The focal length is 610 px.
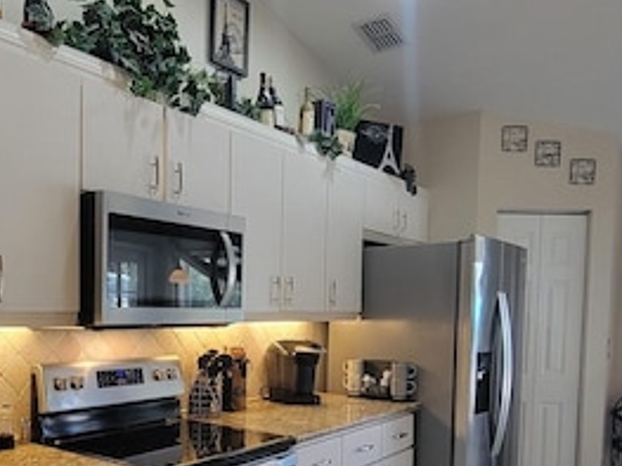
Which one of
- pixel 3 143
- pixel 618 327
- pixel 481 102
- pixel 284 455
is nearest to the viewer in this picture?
pixel 3 143

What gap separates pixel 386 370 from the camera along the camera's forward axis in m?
3.56

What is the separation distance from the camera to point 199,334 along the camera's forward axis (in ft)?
9.59

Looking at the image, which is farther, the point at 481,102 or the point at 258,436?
the point at 481,102

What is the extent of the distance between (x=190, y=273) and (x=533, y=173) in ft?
9.66

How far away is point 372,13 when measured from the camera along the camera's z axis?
12.0 feet

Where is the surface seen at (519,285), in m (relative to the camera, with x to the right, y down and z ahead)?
(1.18, 0.37, 4.09)

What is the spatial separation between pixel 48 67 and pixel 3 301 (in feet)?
2.49

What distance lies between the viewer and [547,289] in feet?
15.3

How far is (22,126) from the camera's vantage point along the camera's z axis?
178cm

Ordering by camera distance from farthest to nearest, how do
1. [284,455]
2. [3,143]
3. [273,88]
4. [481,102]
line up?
[481,102], [273,88], [284,455], [3,143]

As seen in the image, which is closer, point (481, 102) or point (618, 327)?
point (481, 102)

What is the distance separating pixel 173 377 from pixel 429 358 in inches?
60.2

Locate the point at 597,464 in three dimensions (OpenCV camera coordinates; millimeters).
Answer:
(1870, 1624, 4517)

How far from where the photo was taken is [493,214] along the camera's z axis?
448 centimetres

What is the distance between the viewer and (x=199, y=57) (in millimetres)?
3173

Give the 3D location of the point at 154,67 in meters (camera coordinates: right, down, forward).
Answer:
(-0.59, -0.59, 2.28)

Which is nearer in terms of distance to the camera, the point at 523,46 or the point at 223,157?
the point at 223,157

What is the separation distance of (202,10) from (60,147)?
1557mm

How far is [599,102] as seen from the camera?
4493mm

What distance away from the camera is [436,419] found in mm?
3427

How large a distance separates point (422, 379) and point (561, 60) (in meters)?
1.93

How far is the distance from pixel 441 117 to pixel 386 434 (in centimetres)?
231
